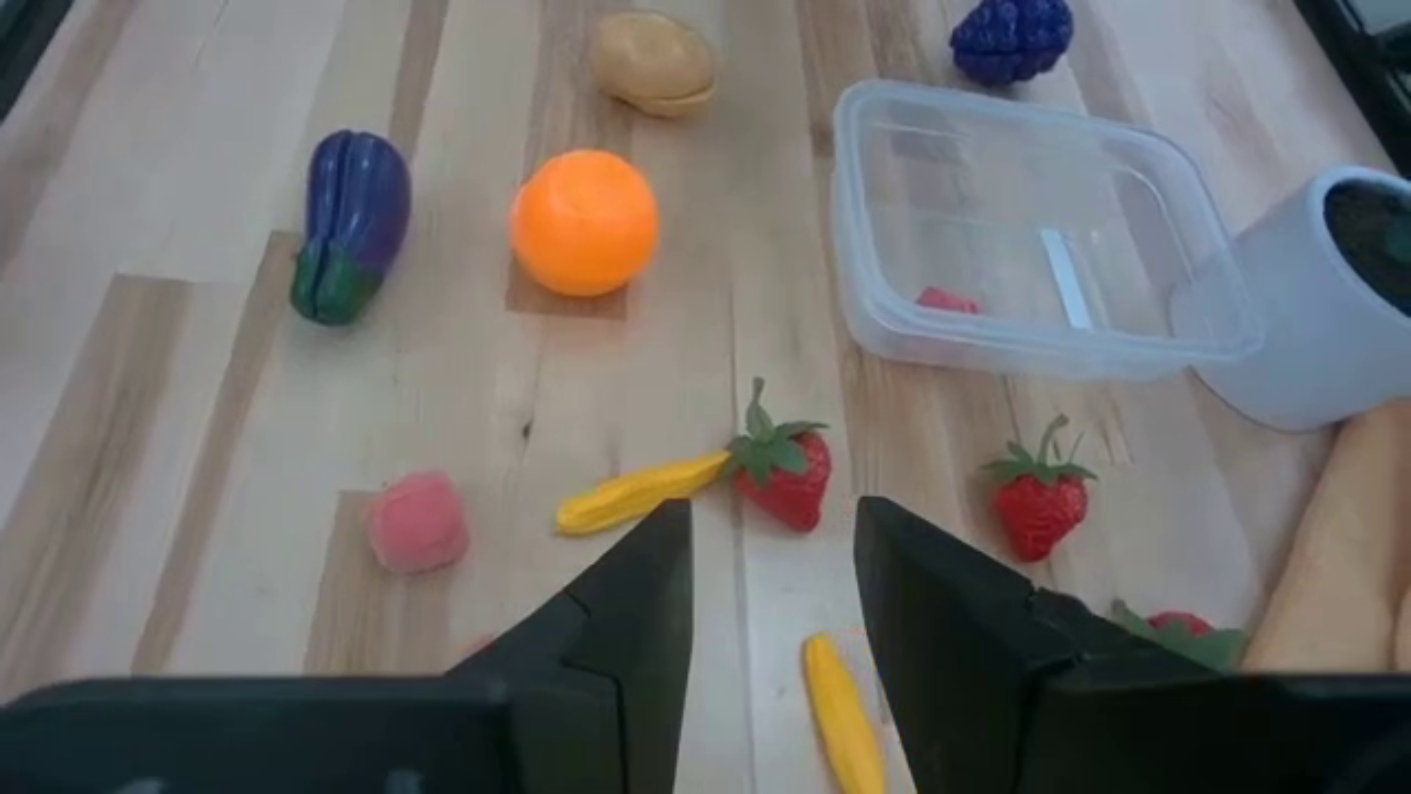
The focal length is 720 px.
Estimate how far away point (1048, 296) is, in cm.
33.9
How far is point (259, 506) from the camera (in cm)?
22.2
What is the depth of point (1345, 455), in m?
0.319
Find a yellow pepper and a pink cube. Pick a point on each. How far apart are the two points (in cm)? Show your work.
Yellow pepper: pixel (625, 497), depth ≈ 24.0 cm
Pink cube: pixel (419, 537), depth ≈ 21.0 cm
Difference across the image ≈ 5.7 cm
Depth difference = 24.0 − 21.0 = 3.0 cm
Straight-line distance = √(difference across the image² + depth difference²) = √(5.7² + 3.0²) = 6.4 cm
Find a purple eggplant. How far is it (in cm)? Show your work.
Pixel: (360, 177)
Edges: (339, 324), (368, 132)
Apparent span = √((368 − 339)² + (324 − 132)²) = 194 px
Physical span ≈ 7.0 cm
Depth = focal length × physical span / apparent span = 720 × 7.0 / 194 = 26.0 cm
